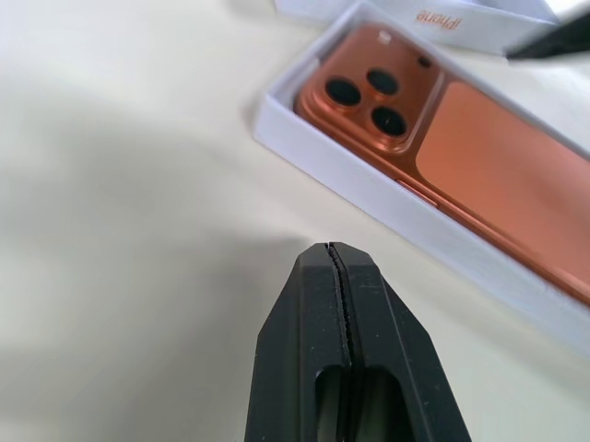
What's the length of the vector from point (357, 346) to point (493, 226)?
A: 16 centimeters
B: 9 centimeters
C: 5 centimeters
B: 9 centimeters
Who's farther from the camera here, point (71, 322) or point (403, 211)?
A: point (71, 322)
B: point (403, 211)
B: point (403, 211)
Say how far point (441, 366) is from point (216, 270).
A: 7 centimeters
B: 11 centimeters
A: 7 centimeters
What's the distance to point (441, 366) from the camera position?
A: 1 centimeter
B: 6 centimeters
C: 12 centimeters
D: 3 centimeters
B: 6 centimeters
Which one's further back, point (216, 270) or point (357, 346)?
A: point (216, 270)
B: point (357, 346)
A: point (216, 270)
Distance of point (71, 322) relative to point (403, 211)?
A: 11 centimeters
B: 21 centimeters
A: 11 centimeters
i need the depth for point (493, 226)
A: 13 centimeters
B: 24 centimeters
A: 13 centimeters
In this picture, how far from the camera is point (355, 112)?
A: 13 centimeters
B: 6 centimeters
A: 13 centimeters
